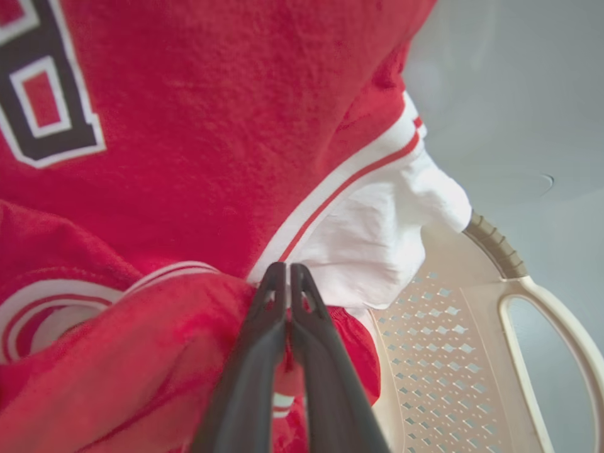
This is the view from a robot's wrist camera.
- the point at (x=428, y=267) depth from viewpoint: 18 cm
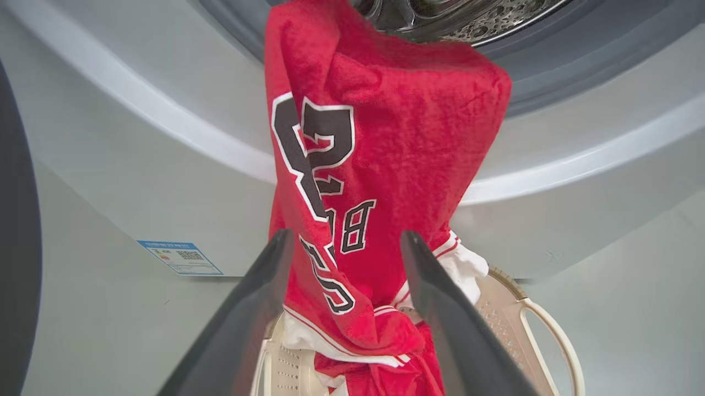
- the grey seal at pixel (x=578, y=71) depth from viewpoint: 16 cm
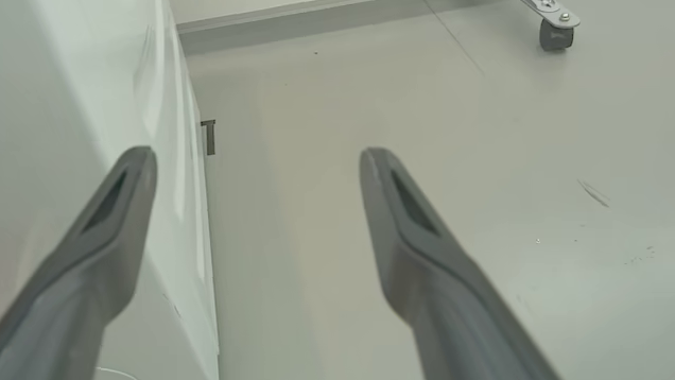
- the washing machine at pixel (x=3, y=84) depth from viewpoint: 20 cm
